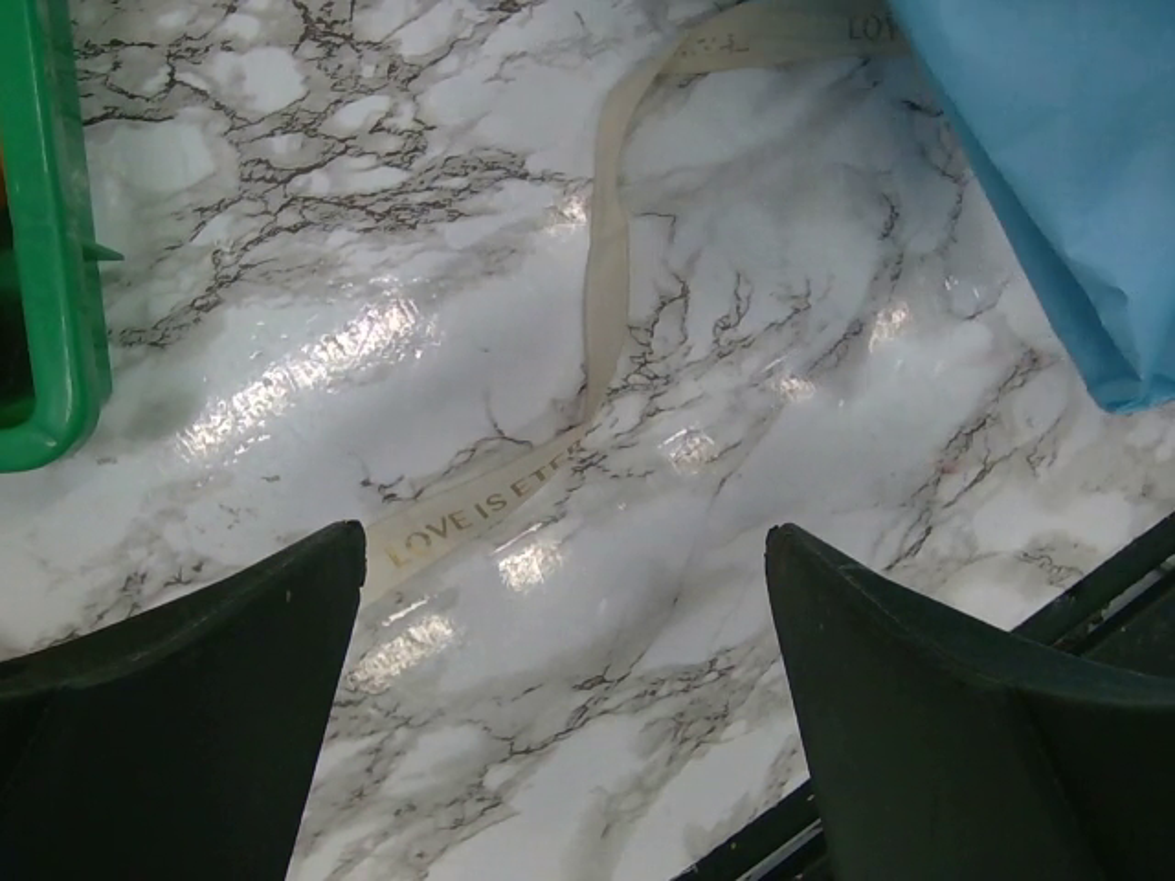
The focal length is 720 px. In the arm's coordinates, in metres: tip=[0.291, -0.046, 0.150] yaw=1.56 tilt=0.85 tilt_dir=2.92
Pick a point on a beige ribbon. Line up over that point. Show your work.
Beige ribbon: pixel (773, 32)
Going straight down, the gripper lands at: (495, 481)
Gap right in the image ~ 0.112 m
Gap up in the image ~ 0.181 m
Image right, in the arm's axes = (cos(yaw), sin(yaw)) = (cos(1.56), sin(1.56)) = (0.011, 1.000)
Image up, in the arm's axes = (-sin(yaw), cos(yaw)) = (-1.000, 0.011)
Move = gap right * image right + gap up * image up = 0.112 * (0.011, 1.000) + 0.181 * (-1.000, 0.011) = (-0.180, 0.114) m
Target = tip + move = (0.291, -0.046) + (-0.180, 0.114) = (0.111, 0.068) m
Length of the move = sqrt((-0.180)**2 + 0.114**2) = 0.213 m
Lined up before moving (within 0.02 m)? 0.213 >= 0.02, so no
